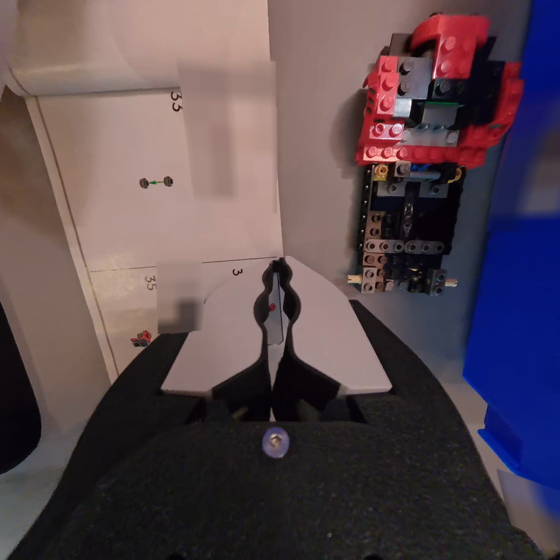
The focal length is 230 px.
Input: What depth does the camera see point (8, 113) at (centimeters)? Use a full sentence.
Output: Point (8, 113) is at a depth of 12.5 cm.
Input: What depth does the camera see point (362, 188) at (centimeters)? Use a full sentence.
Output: Point (362, 188) is at a depth of 13.7 cm.
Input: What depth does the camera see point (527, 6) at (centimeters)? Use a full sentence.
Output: Point (527, 6) is at a depth of 11.8 cm.
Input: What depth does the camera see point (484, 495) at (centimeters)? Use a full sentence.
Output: Point (484, 495) is at a depth of 4.5 cm.
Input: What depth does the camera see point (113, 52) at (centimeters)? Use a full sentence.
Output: Point (113, 52) is at a depth of 11.1 cm.
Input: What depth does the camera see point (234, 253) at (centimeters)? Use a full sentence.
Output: Point (234, 253) is at a depth of 14.6 cm.
